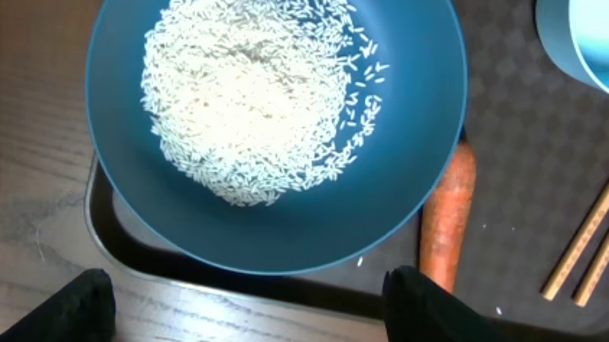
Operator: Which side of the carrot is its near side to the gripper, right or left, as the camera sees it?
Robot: left
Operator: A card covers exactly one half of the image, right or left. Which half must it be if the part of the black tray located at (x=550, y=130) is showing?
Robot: left
